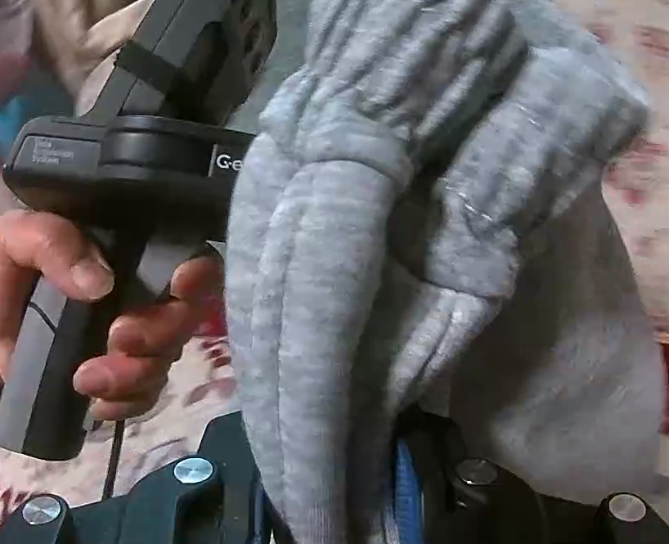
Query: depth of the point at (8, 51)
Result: 789 mm
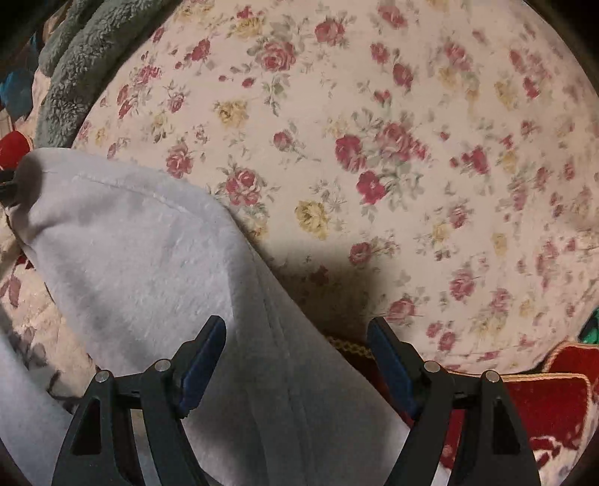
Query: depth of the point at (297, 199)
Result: 158 mm
